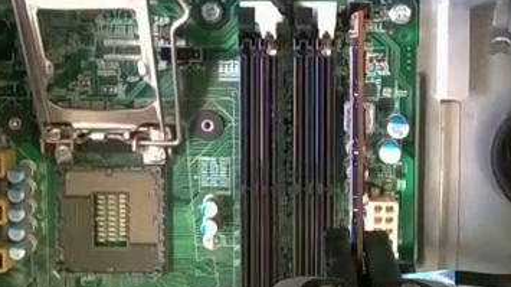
### Could you tell me whether the empty processor socket at (108, 217) would fit into a gap 2 centimetres wide?
No

